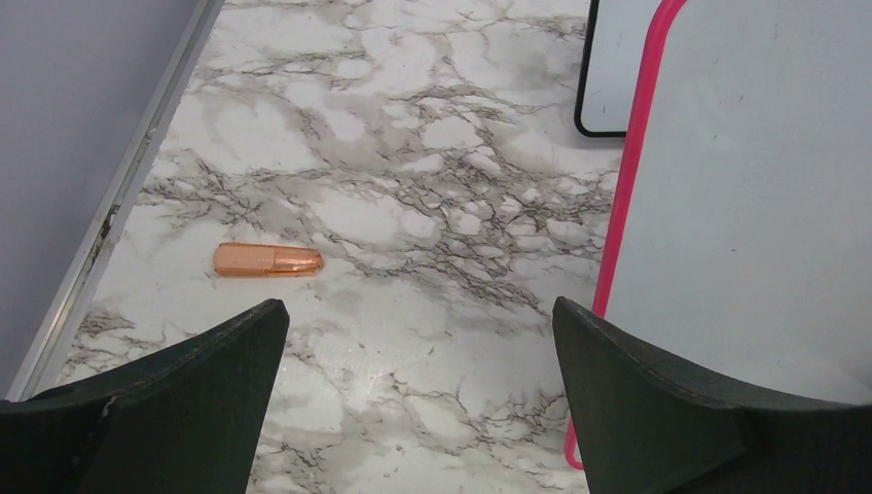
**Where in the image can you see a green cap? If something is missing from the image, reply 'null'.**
null

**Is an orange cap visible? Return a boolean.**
True

